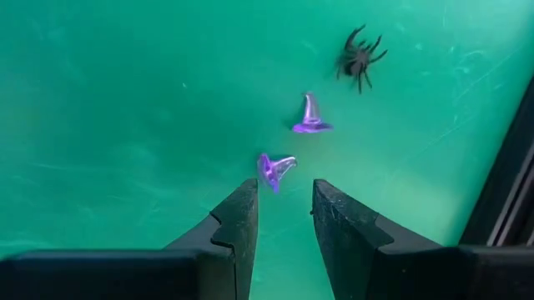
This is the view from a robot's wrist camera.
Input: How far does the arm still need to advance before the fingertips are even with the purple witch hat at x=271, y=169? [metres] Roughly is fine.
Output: 0.05
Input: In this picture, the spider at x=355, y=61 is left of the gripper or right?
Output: right
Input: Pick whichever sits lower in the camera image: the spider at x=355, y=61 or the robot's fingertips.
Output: The robot's fingertips.
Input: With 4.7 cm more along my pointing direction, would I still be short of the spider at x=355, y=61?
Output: Yes.
